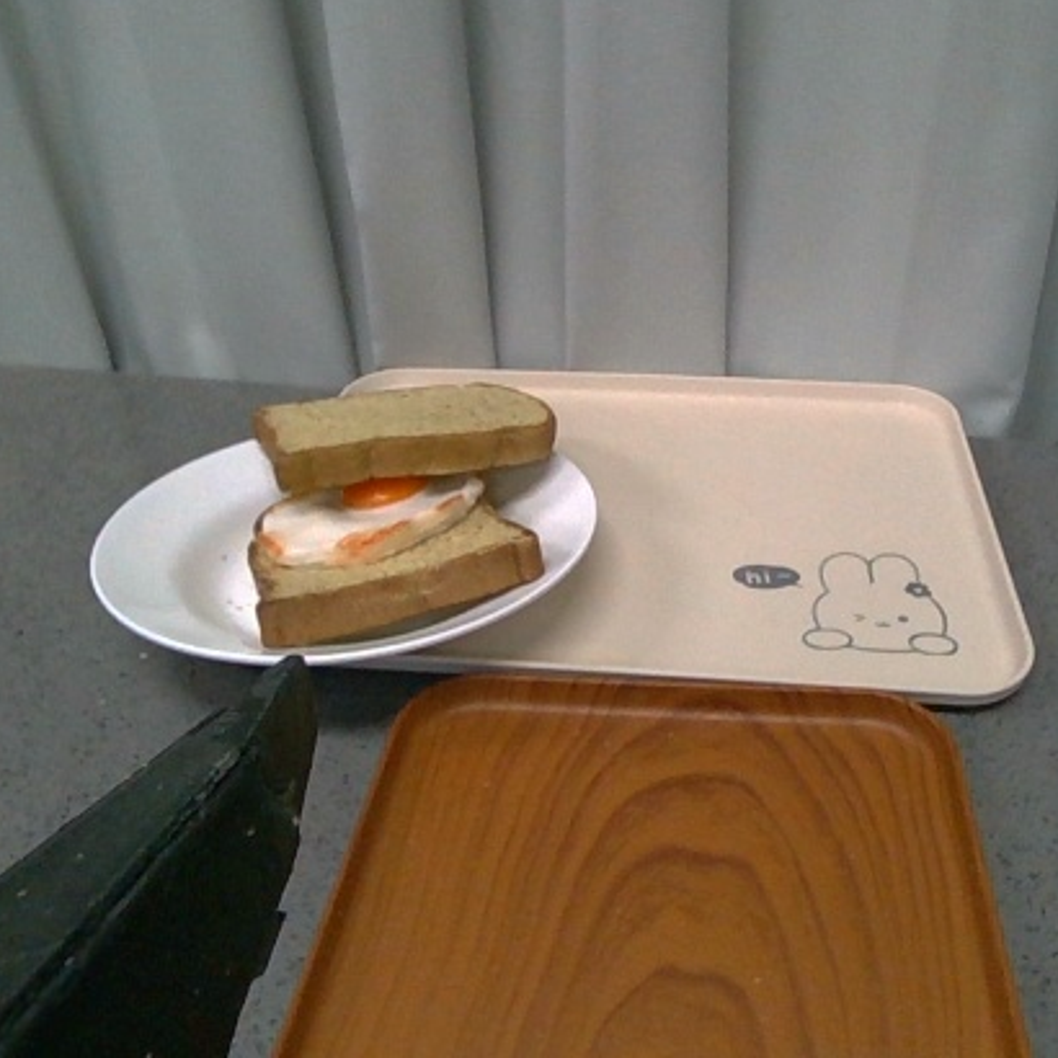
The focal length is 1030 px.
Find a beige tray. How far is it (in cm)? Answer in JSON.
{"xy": [839, 465], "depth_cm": 58.3}
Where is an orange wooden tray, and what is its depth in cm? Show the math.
Position in the image: (646, 876)
Edges: (344, 867), (984, 867)
Size in the image = 984 − 344 = 640 px
Actual size ≈ 22.4 cm
Depth = focal length × actual size ÷ size in the image = 1030 × 22.4 ÷ 640 = 36.0 cm
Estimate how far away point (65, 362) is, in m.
0.71
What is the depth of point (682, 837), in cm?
37.4
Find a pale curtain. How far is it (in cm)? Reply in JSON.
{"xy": [633, 78], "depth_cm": 54.4}
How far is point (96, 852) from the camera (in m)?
0.07
